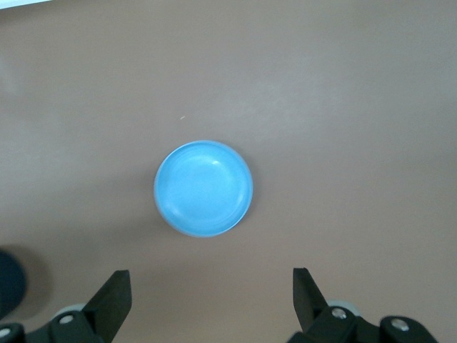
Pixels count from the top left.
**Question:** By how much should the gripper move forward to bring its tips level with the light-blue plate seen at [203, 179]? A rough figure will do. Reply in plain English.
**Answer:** Only counting the approach direction, the light-blue plate seen at [203, 179] is forward of the fingertip plane by 0.41 m.

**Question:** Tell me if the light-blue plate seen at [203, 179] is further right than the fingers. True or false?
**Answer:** False.

